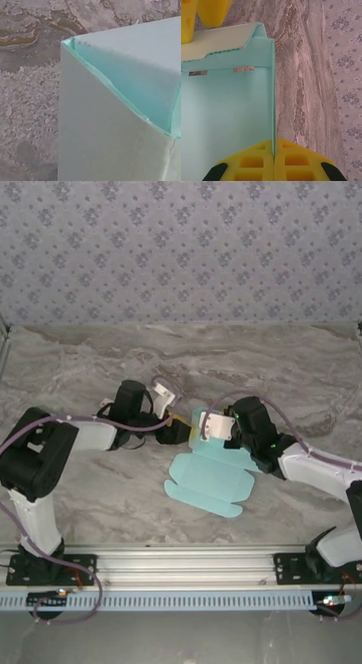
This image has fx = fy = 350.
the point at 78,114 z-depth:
10 centimetres
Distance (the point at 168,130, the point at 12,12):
17 centimetres
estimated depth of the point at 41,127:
18 centimetres
